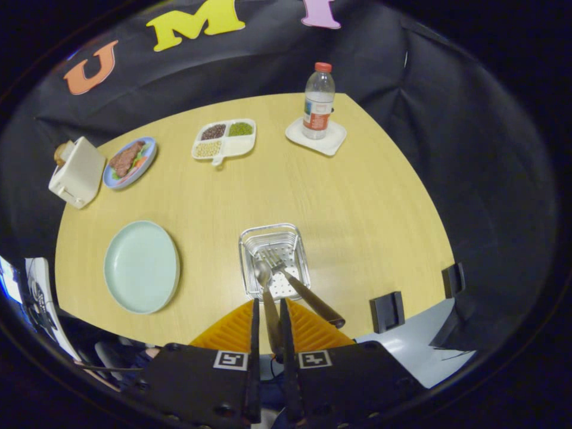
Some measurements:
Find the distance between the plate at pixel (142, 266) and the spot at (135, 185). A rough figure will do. ~27 cm
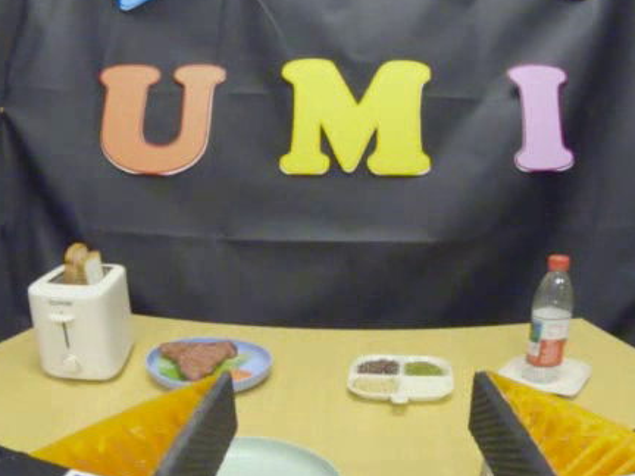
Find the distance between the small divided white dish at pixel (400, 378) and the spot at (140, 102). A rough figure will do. ~91 cm
